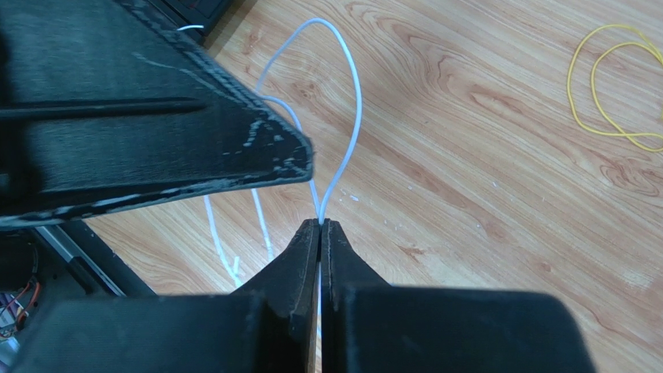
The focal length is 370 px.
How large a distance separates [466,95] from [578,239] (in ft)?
0.52

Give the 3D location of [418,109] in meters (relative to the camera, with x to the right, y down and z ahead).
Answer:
(0.084, -0.074, 0.361)

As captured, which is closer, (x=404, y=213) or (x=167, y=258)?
(x=404, y=213)

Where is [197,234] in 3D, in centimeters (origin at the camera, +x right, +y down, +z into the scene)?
(-14.5, 5.2, 39.3)

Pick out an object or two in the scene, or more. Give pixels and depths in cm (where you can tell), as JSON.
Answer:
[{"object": "tabletop", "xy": [491, 178], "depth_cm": 34.0}, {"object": "white cable", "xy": [359, 110]}, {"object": "yellow cable", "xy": [625, 84]}]

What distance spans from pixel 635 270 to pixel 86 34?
0.39 metres

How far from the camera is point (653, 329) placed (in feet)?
0.99

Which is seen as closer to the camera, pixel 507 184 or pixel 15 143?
pixel 15 143

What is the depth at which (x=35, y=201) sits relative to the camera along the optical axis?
8.2cm

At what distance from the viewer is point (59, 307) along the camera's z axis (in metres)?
0.03

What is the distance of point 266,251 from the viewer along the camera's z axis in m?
0.38

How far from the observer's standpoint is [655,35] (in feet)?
1.07

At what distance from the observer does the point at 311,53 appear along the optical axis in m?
0.39

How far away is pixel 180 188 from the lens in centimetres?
9.5

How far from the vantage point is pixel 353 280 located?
0.09 m

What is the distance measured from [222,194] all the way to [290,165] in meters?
0.30

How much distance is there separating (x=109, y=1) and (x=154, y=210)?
14.30 inches

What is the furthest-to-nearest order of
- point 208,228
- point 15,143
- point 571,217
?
point 208,228
point 571,217
point 15,143
